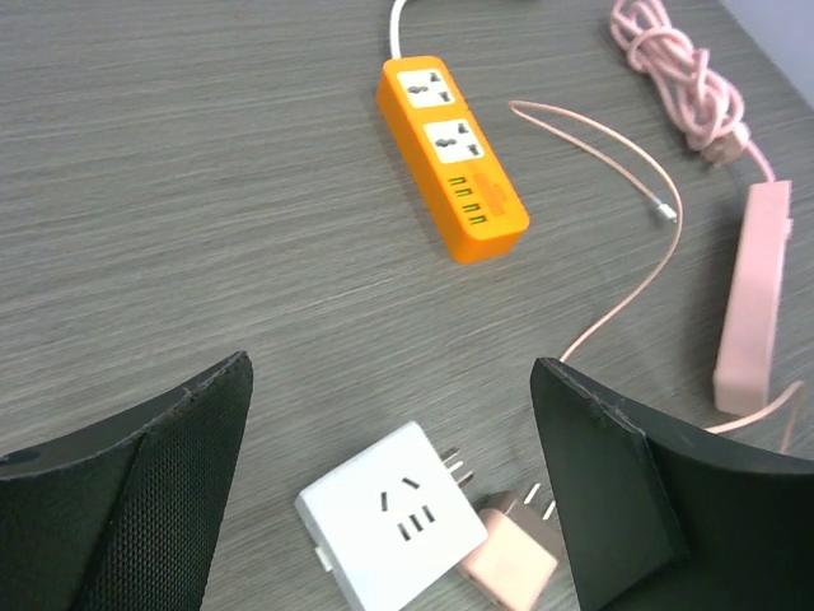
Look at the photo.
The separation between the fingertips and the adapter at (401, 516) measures 86 mm.
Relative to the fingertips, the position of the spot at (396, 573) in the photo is lower.
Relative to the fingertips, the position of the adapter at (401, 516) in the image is lower.
